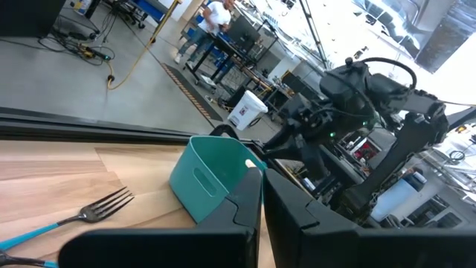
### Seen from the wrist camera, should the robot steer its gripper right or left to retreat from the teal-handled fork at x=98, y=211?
Right.

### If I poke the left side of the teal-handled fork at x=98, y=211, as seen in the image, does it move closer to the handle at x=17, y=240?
No.

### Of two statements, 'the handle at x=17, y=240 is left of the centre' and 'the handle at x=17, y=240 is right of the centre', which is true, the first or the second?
The first.

